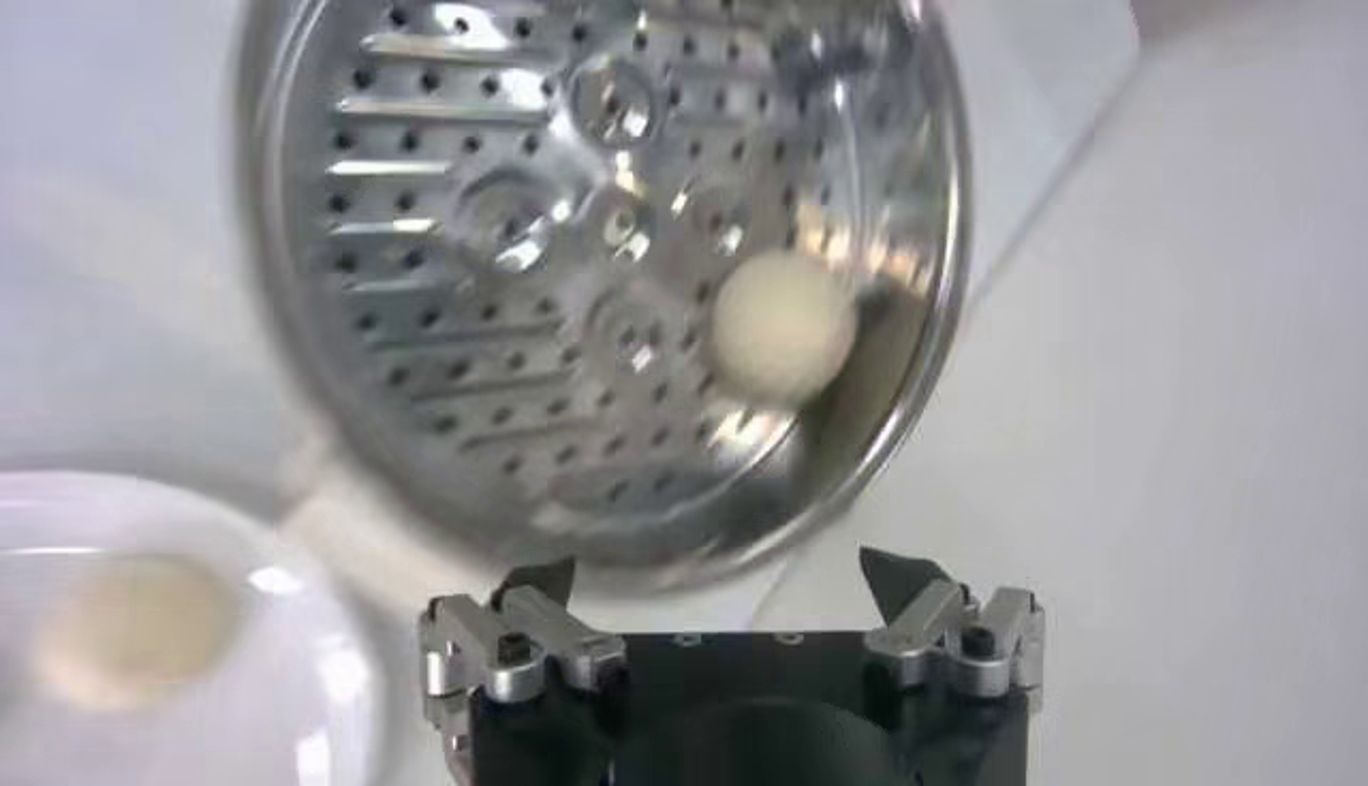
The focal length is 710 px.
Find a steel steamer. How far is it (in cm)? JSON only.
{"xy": [428, 404], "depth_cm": 30.0}
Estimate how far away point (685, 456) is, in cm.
36.3
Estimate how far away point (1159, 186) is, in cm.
59.2
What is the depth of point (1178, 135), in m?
0.614
